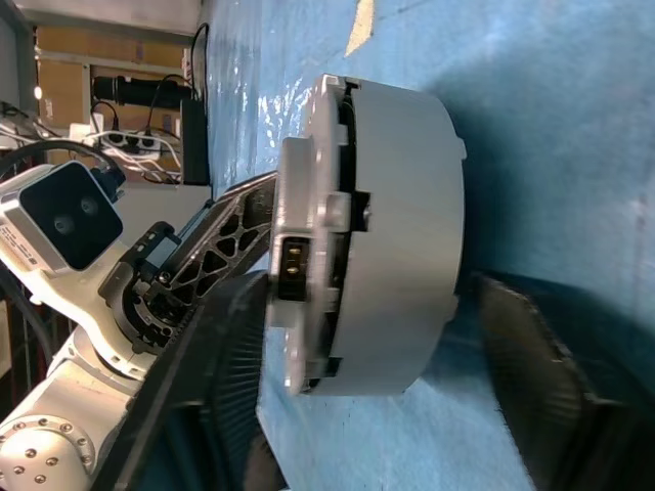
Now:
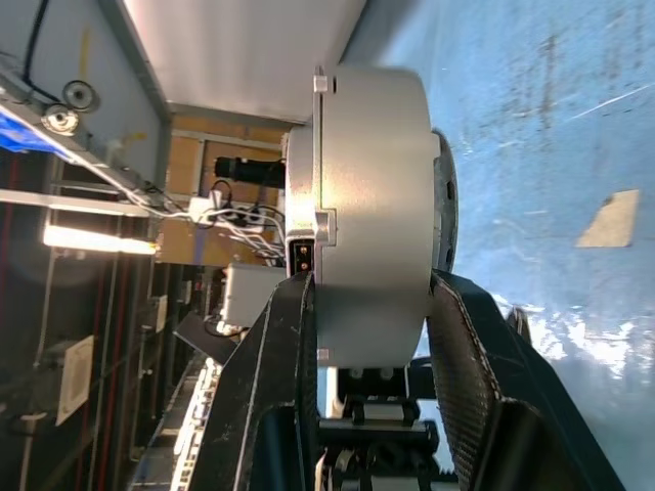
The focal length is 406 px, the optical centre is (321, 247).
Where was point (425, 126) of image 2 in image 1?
moved
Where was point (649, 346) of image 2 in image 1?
hidden
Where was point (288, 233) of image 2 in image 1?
moved
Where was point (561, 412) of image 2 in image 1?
on the gripper
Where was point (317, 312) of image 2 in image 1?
on the gripper
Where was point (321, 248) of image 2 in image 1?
moved
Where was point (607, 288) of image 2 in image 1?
hidden
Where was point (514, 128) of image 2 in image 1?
out of view
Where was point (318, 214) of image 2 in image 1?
moved
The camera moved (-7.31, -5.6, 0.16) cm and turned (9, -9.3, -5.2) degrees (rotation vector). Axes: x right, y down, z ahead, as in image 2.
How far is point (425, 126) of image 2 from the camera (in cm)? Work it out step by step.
In image 1: it moved, so can't triangulate
Depth: about 9.3 cm
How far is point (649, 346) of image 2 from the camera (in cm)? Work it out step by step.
In image 1: hidden, so can't triangulate
Depth: about 15.4 cm
